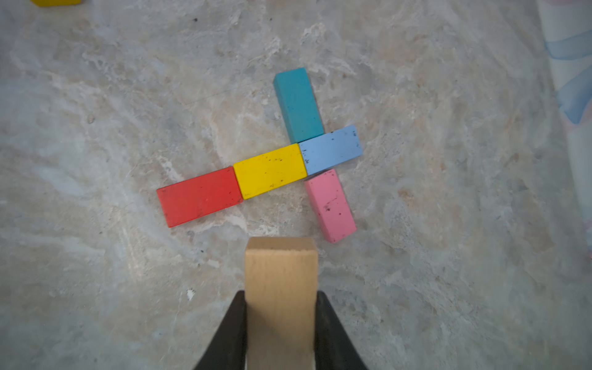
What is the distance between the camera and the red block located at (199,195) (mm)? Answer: 166
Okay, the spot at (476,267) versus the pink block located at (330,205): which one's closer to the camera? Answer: pink block located at (330,205)
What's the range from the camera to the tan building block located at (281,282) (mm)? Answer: 82
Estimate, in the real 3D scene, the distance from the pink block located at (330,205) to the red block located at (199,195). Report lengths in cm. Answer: 11.4
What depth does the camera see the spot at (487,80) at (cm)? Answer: 26.2
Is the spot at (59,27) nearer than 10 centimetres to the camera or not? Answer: No.
